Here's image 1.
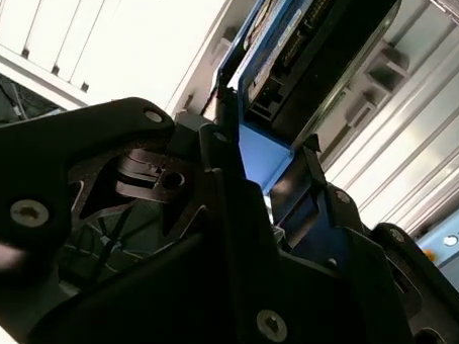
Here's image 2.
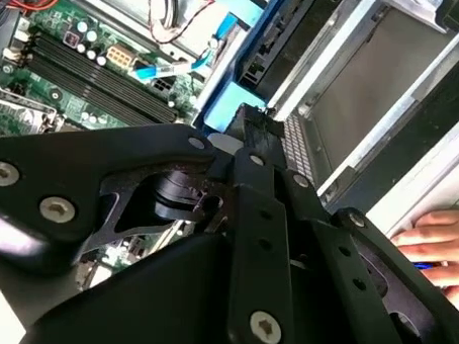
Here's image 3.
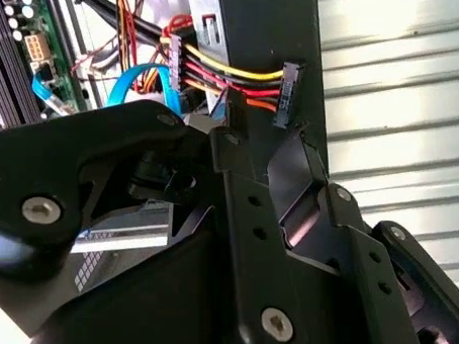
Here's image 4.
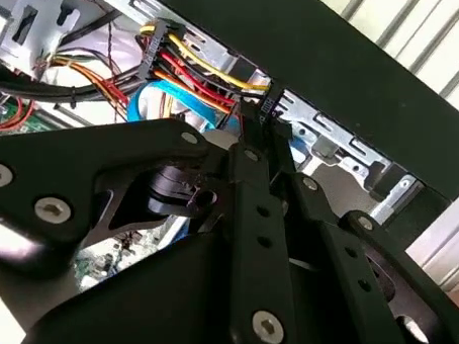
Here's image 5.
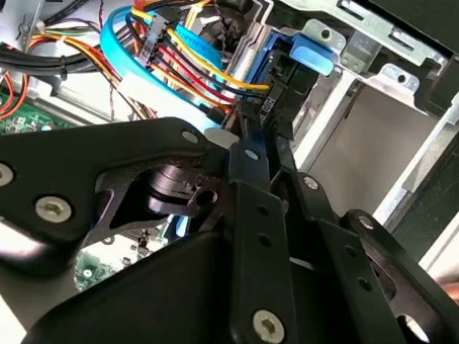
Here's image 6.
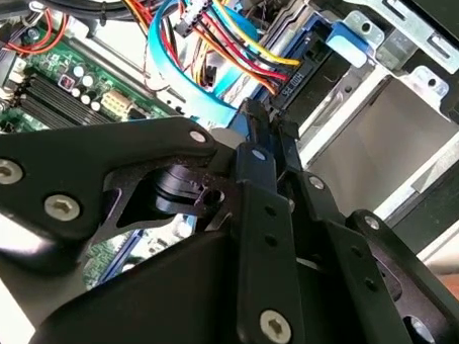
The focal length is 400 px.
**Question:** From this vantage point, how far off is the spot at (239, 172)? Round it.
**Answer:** The spot at (239, 172) sits about 11 centimetres away.

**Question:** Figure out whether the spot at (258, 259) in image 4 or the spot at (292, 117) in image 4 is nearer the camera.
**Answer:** The nearer one is the spot at (258, 259) in image 4.

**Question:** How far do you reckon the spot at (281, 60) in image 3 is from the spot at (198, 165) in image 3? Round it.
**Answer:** They're about 7 centimetres apart.

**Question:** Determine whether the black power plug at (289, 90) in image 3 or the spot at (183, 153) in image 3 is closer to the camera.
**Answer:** The spot at (183, 153) in image 3 is closer to the camera.

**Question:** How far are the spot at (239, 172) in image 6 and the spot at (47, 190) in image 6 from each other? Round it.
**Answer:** 5 centimetres or so.

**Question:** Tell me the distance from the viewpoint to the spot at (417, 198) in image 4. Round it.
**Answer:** 20 centimetres or so.

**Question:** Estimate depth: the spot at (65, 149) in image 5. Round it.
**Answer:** Looks like 8 centimetres.

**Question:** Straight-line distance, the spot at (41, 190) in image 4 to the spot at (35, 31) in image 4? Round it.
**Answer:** About 24 centimetres apart.

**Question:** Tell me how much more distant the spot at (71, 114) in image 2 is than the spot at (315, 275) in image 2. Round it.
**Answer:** 27 centimetres.

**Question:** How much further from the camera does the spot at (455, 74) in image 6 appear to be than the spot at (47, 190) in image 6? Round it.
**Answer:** About 8 centimetres.

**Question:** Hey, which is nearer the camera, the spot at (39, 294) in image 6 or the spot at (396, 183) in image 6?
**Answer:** The spot at (39, 294) in image 6, I think.

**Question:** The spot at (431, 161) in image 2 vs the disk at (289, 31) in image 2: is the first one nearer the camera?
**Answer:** No.

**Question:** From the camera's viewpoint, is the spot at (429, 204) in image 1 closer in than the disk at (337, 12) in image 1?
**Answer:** No.

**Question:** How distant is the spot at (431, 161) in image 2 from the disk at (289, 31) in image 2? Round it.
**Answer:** Somewhere around 27 centimetres.

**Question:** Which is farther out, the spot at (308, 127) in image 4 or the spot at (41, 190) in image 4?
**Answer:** The spot at (308, 127) in image 4 is more distant.

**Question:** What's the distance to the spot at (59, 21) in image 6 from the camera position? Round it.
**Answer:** Its depth is about 31 centimetres.

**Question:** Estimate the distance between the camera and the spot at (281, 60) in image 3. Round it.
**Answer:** Depth: 16 centimetres.

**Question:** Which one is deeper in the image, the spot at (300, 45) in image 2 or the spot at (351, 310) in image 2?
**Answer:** The spot at (300, 45) in image 2 lies farther out.

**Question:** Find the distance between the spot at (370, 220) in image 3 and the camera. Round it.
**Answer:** The camera is 39 centimetres from the spot at (370, 220) in image 3.

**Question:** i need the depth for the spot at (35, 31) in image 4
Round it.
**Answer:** Depth: 27 centimetres.

